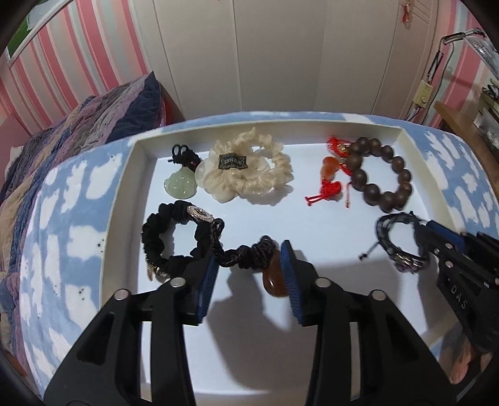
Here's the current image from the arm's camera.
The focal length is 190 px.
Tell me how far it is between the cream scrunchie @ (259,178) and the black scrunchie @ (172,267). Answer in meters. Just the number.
0.095
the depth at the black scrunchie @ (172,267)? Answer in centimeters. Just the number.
12.3
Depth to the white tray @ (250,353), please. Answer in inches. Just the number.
4.3
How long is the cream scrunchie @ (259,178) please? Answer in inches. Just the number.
3.3
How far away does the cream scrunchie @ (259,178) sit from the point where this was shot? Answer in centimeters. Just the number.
15.3
